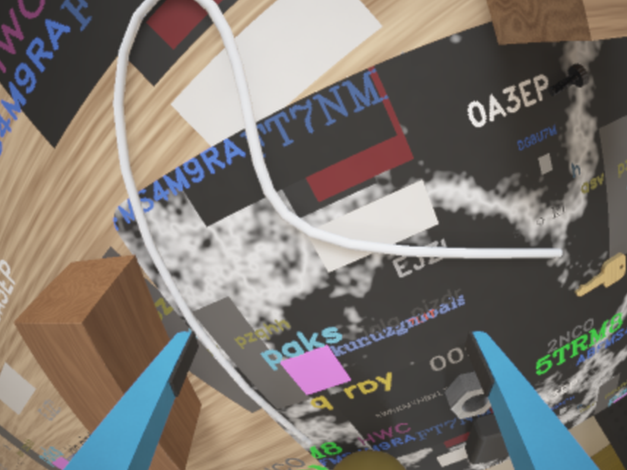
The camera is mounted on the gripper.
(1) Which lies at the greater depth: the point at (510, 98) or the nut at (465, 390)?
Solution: nut at (465, 390)
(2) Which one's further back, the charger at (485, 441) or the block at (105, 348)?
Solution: charger
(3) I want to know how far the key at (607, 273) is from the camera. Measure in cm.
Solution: 18.8
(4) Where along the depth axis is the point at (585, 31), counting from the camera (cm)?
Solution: 7.8
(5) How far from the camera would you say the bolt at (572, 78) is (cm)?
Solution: 13.4
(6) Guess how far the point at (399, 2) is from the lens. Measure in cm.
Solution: 13.1
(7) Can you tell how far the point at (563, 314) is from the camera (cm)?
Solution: 20.6
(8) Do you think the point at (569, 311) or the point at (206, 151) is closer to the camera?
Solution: point at (206, 151)
